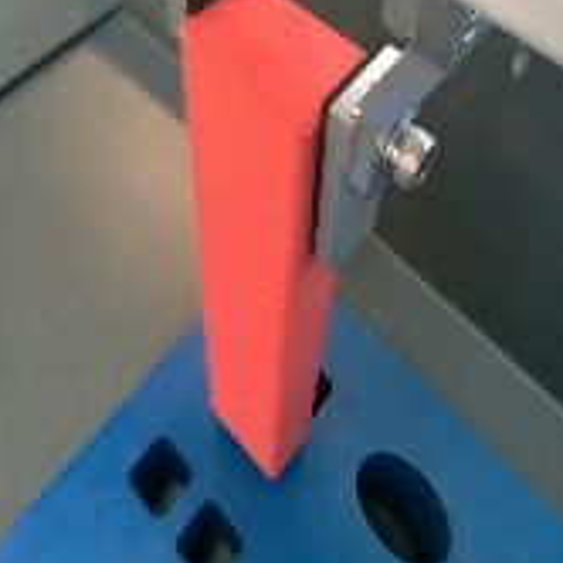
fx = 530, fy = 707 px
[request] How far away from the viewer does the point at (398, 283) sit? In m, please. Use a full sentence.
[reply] Relative to the camera, the point at (398, 283) sits at a depth of 0.347 meters.
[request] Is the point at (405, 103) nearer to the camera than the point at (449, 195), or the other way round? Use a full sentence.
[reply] The point at (449, 195) and the point at (405, 103) differ in depth, and the closer of them is the point at (405, 103).
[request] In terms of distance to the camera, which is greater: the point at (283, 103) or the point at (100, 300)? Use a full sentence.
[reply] Ranking the point at (283, 103) and the point at (100, 300) by depth, the farther comes out as the point at (100, 300).
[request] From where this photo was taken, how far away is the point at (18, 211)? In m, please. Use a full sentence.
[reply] Along the camera's viewing axis, the point at (18, 211) is 0.358 meters out.
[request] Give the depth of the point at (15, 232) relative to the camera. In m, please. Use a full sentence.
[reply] From the lens, the point at (15, 232) is about 0.351 meters away.
